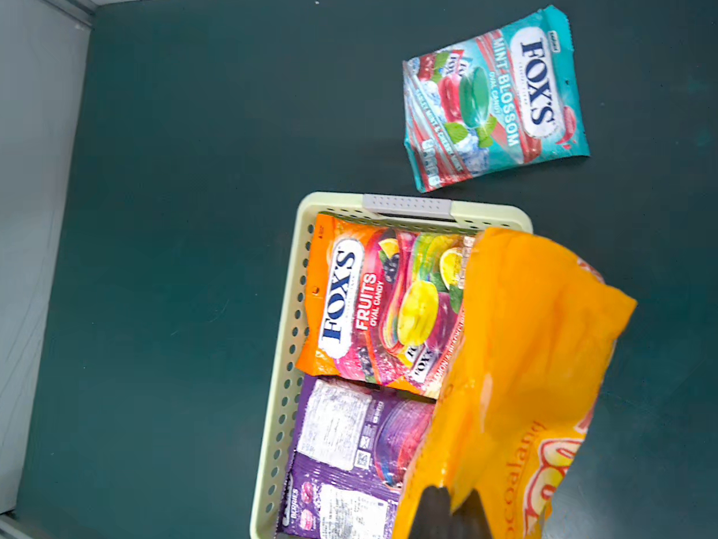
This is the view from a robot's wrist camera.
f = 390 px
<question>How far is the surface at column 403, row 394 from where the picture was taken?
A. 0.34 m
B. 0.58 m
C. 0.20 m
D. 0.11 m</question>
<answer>A.</answer>
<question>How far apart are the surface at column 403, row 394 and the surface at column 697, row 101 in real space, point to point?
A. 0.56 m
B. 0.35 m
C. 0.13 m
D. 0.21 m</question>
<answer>B.</answer>
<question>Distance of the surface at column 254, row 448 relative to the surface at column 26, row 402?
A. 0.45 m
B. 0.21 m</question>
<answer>A.</answer>
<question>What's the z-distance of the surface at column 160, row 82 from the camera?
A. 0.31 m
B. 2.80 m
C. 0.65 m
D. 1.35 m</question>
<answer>C.</answer>
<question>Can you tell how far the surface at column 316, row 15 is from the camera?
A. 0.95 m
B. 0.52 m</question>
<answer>B.</answer>
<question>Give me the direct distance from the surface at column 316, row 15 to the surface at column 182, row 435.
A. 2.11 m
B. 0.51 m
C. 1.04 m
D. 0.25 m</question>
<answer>B.</answer>
